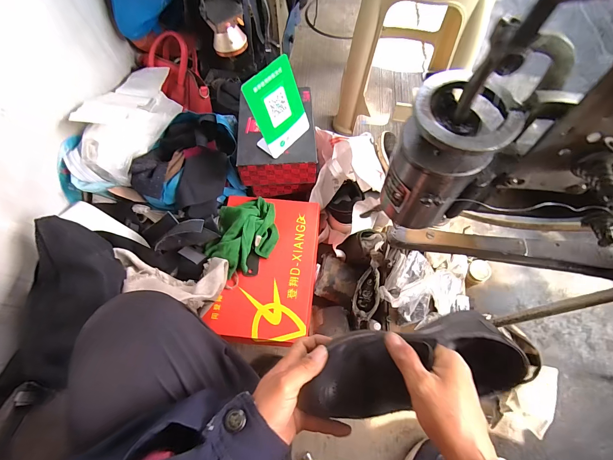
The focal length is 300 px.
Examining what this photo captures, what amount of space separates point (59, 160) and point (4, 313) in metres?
0.309

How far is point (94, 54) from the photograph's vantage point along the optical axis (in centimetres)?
67.5

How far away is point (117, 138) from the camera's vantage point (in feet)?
2.108

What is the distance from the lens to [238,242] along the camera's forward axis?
614 mm

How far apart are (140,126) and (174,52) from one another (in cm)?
27.4

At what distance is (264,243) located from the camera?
65.0 centimetres

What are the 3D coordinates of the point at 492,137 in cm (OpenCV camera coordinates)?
(10.1, -5.0, 16.2)

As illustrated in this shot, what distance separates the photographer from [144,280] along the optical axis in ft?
1.804

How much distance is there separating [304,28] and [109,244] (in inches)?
37.14

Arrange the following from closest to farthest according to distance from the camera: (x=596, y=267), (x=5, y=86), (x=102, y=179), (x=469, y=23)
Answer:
(x=596, y=267), (x=5, y=86), (x=469, y=23), (x=102, y=179)

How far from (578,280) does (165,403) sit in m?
0.887

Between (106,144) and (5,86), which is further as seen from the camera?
(106,144)

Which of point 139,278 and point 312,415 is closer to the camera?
point 312,415

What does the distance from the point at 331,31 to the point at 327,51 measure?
0.277ft

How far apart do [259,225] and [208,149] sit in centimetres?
19.6

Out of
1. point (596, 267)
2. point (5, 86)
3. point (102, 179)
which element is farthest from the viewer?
point (102, 179)

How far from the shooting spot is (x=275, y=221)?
673 millimetres

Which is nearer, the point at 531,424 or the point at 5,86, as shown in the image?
the point at 5,86

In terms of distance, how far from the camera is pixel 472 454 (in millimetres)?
255

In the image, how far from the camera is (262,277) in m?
0.635

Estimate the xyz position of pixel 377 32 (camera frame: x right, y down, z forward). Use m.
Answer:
(0.151, -0.424, 0.642)

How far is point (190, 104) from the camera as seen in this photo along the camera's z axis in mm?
820

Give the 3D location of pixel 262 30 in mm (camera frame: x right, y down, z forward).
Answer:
(-110, -493, 739)
